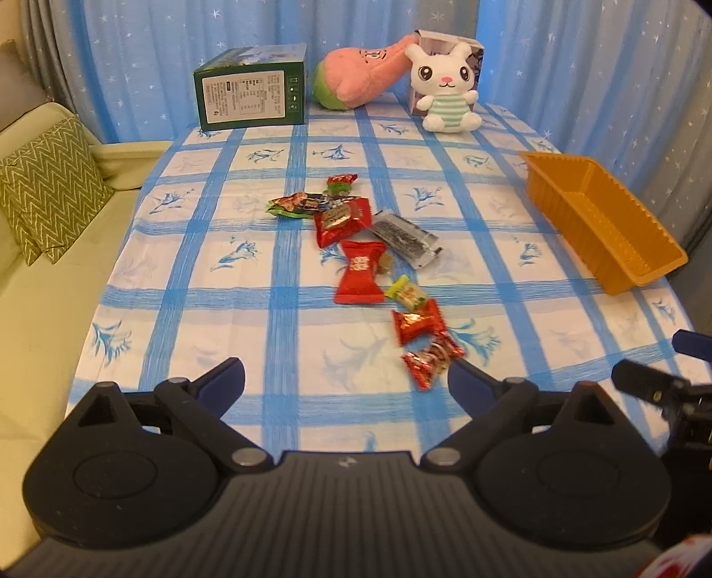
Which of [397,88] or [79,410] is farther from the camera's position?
[397,88]

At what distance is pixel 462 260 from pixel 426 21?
665mm

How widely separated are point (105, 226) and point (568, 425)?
119.0cm

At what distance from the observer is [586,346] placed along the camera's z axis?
289mm

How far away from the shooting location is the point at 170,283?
1.049 ft

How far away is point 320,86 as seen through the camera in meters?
0.59

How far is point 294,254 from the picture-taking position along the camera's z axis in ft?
1.17

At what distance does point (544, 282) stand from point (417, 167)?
0.26 m

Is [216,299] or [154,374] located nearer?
[154,374]

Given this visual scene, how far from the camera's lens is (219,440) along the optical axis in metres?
0.06

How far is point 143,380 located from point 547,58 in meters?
1.06

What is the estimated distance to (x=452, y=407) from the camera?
25.2 centimetres

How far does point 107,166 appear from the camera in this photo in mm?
946

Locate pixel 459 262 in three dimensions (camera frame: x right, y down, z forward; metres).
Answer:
(0.126, -0.021, 0.361)

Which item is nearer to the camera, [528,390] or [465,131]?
[528,390]

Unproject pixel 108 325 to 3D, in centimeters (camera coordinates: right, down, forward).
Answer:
(-24.4, 4.5, 27.5)

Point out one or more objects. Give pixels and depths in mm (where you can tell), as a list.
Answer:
- white rabbit plush (447, 87): 514 mm
- green zigzag cushion (49, 187)
- pink plush (361, 78): 556 mm
- green box (252, 91): 512 mm
- blue-checked tablecloth (249, 320): 299 mm
- empty orange tray (601, 222): 443 mm

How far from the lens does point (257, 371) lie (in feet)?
0.87
